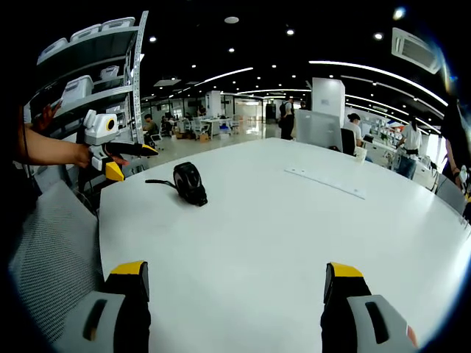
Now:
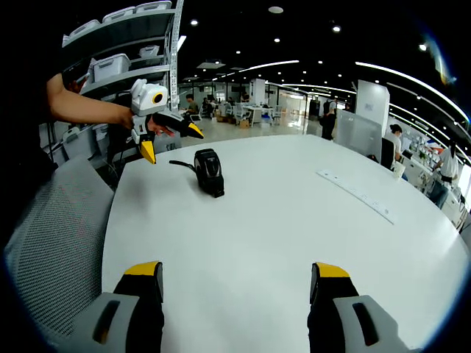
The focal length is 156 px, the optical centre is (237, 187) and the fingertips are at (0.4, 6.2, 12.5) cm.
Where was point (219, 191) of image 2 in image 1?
[203, 199]
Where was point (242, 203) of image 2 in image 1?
[226, 207]
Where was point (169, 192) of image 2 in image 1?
[153, 208]
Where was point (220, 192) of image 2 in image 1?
[204, 200]
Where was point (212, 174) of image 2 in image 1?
[194, 185]
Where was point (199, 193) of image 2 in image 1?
[183, 205]
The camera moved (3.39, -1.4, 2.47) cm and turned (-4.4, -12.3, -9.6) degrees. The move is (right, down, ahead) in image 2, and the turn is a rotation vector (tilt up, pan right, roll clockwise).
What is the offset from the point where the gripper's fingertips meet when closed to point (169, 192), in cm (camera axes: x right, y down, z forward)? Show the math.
Match in image 1: (153, 208)
Lens distortion: too large to triangulate
Depth ~ 33.6 cm
Right of the camera ~ -15.6 cm
Down from the camera ~ 1.1 cm
From the fingertips = (right, down, depth) - fingertips = (-15.6, 1.1, 33.6) - (0.4, 6.2, 12.5) = (-16.0, -5.1, 21.1) cm
Between the fingers? no
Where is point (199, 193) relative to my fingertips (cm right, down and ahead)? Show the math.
Match in image 1: (183, 205)
Lens distortion: too large to triangulate
Depth ~ 33.3 cm
Right of the camera = (x - centre x) * depth / focal length = (199 - 237) * 33.3 / 156 = -8.1 cm
Down from the camera = (y - centre y) * depth / focal length = (193 - 187) * 33.3 / 156 = 1.3 cm
From the fingertips = (right, down, depth) - fingertips = (-8.1, 1.3, 33.3) - (0.4, 6.2, 12.5) = (-8.5, -4.9, 20.8) cm
Between the fingers? no
